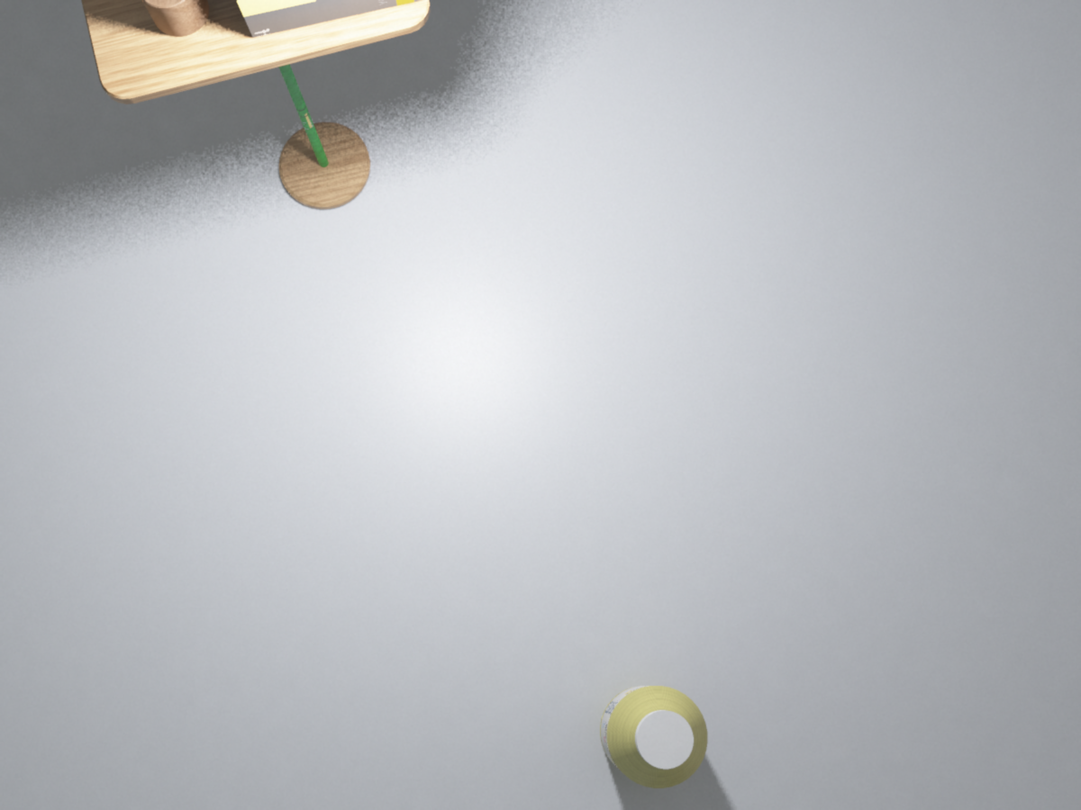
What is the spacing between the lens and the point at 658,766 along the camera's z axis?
0.689 metres

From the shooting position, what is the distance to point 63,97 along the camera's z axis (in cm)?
92.2

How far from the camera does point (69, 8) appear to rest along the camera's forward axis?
93.7 cm

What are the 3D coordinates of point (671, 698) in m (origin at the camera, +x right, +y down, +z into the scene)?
(0.073, 0.163, 0.728)

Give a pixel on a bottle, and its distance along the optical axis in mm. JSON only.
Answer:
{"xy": [654, 735], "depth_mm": 692}

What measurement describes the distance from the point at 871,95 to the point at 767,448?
266mm

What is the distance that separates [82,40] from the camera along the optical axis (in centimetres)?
93.2

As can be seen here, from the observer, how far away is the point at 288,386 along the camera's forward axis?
0.878 meters

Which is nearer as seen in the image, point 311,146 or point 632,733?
point 632,733

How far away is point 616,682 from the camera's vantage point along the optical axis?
838mm

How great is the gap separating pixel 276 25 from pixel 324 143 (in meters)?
0.247

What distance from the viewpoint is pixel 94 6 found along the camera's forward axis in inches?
26.42

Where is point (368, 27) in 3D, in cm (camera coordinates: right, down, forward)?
(-8.8, -19.3, 66.9)

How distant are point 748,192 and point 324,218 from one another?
0.963 feet

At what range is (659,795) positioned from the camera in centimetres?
82.3

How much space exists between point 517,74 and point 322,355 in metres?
0.244

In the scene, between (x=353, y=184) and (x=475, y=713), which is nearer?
(x=475, y=713)

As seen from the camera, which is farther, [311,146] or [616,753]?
[311,146]
